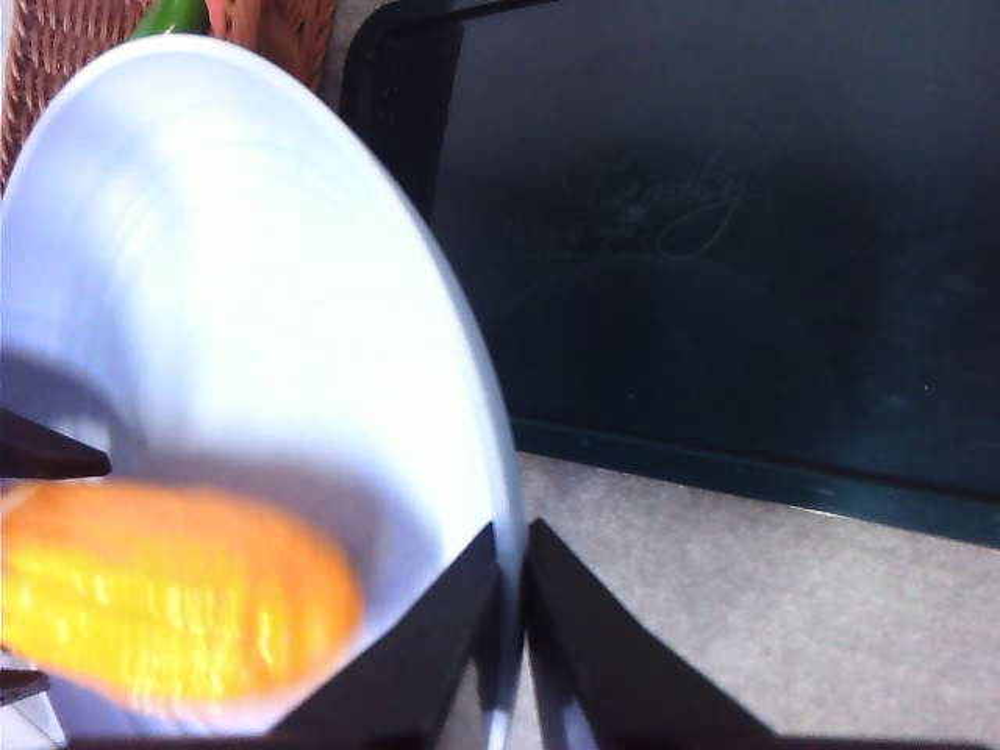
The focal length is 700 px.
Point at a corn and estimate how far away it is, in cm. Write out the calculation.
Position in the image: (153, 594)
Edges: (181, 488), (181, 700)
Apparent span = 700 - 488 = 212 px
True span: about 4.9 cm
Depth = focal length * true span / apparent span = 700 * 4.9 / 212 = 16.2 cm
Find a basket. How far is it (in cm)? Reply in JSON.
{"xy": [57, 35], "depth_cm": 33.7}
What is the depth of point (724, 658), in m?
0.200
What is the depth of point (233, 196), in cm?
15.5
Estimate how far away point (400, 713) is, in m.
0.067
